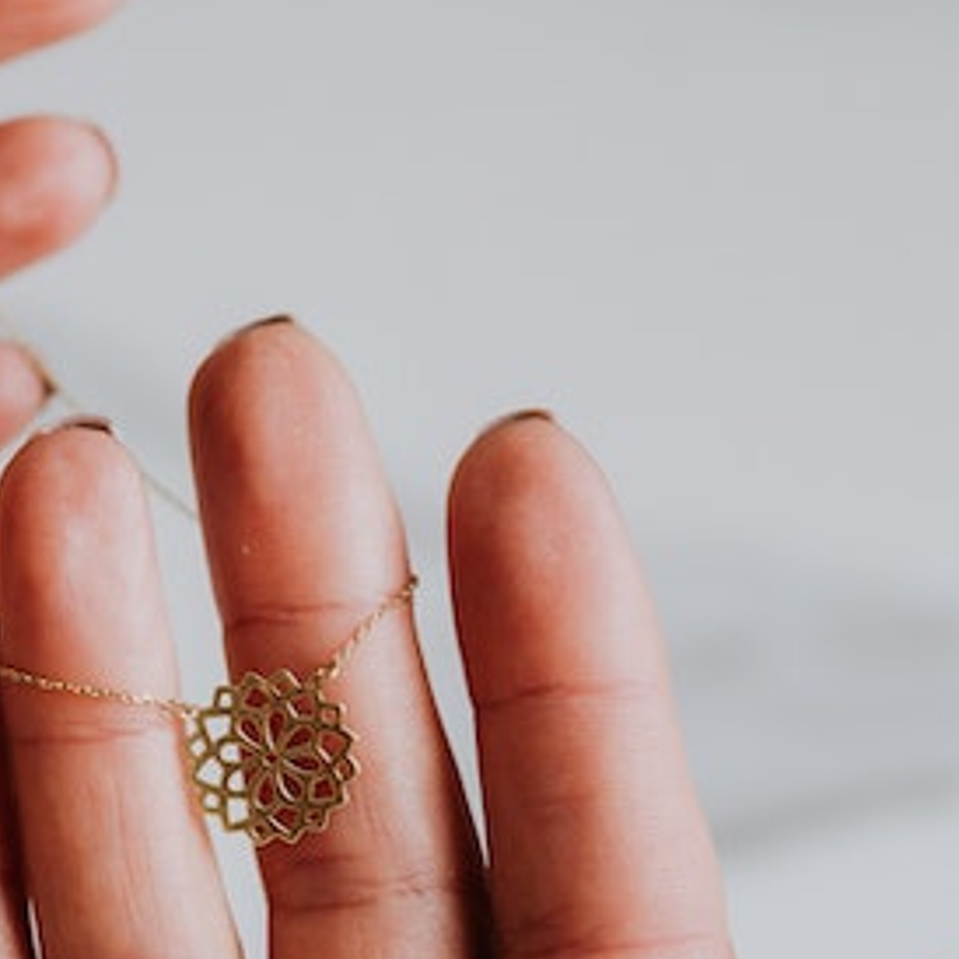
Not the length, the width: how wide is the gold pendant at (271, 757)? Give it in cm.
Looks like 1.6cm.
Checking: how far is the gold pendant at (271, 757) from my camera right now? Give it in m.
The depth is 0.408m.
